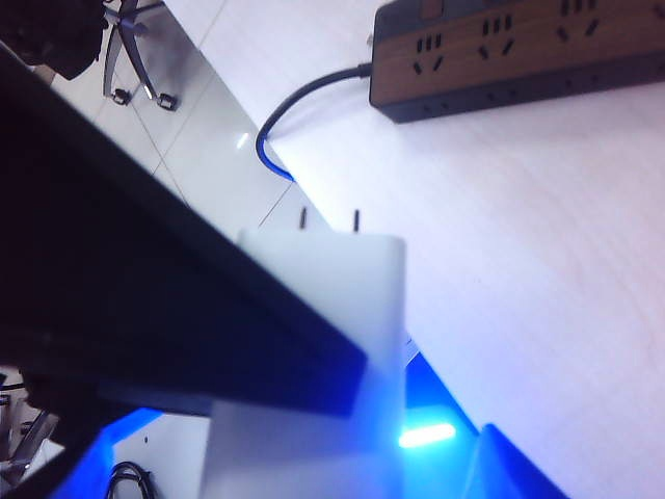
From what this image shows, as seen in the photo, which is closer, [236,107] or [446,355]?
[446,355]

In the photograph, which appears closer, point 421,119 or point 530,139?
point 530,139

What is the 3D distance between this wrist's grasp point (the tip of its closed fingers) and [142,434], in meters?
0.460

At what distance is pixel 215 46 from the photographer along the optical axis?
480mm

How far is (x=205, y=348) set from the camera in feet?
0.245

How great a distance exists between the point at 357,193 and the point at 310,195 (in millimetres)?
48

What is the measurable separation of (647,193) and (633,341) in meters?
0.076

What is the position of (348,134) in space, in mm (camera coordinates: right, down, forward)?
(8, -88, 365)

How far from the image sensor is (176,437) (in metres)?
0.455

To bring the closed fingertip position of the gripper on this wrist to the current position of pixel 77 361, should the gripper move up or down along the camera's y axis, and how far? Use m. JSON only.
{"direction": "up", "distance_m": 0.021}

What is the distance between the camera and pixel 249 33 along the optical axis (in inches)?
17.70

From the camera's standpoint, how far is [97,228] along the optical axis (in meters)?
0.076

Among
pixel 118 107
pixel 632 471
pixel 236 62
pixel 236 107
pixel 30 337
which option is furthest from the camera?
pixel 118 107

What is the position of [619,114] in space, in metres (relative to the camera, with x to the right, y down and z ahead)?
(0.150, -0.071, 0.254)

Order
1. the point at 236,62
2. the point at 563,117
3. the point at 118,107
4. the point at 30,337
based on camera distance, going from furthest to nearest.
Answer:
the point at 118,107, the point at 236,62, the point at 563,117, the point at 30,337

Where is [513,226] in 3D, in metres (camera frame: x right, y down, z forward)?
(0.104, -0.013, 0.282)

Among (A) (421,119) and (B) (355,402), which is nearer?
(B) (355,402)

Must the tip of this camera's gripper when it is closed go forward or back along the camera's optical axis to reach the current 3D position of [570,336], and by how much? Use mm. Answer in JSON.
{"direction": "forward", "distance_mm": 162}

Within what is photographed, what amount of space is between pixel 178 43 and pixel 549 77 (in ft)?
6.614

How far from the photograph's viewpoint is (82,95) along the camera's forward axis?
8.245 ft

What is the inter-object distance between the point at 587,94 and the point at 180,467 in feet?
1.478

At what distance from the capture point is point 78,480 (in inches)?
3.09

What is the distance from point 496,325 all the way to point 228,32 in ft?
1.245

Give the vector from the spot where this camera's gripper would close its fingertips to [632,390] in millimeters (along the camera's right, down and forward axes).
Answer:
(157, 34, 143)

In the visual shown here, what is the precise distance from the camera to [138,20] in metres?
1.936

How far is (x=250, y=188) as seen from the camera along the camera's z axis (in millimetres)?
1589

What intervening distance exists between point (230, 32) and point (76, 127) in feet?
1.451
